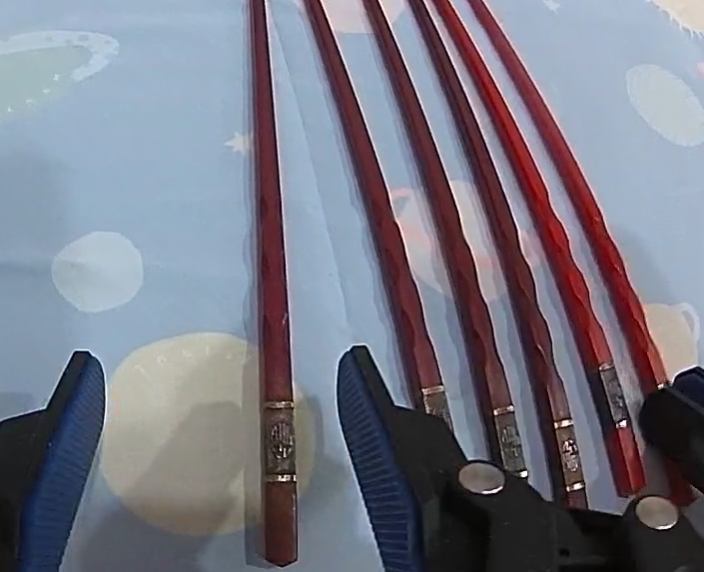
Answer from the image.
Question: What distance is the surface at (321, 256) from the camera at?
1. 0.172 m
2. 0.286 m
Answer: 1

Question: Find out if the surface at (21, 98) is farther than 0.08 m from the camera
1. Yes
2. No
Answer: 1

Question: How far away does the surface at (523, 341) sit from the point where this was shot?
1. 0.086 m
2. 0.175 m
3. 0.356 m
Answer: 2

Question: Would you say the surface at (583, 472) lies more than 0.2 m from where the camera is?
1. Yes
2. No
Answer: 2

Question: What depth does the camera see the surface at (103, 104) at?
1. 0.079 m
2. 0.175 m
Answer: 2

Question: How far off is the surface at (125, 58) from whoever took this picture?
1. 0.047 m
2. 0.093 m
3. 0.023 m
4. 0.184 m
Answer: 4

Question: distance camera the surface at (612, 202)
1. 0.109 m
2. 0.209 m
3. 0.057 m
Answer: 2

